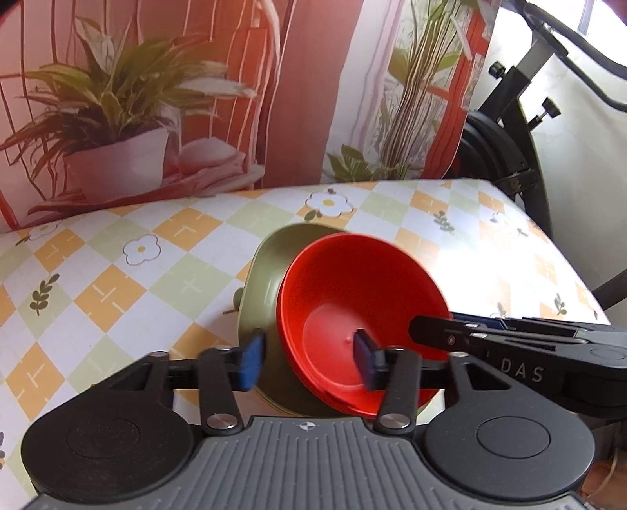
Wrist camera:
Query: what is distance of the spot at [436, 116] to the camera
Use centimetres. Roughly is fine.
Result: 55 cm
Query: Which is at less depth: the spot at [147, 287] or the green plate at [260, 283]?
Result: the green plate at [260, 283]
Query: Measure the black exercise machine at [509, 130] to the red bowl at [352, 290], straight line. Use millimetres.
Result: 753 mm
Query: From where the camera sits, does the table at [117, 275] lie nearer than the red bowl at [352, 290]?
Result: no
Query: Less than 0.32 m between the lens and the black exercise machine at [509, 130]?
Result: no
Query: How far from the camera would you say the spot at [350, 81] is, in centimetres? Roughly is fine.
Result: 41 cm
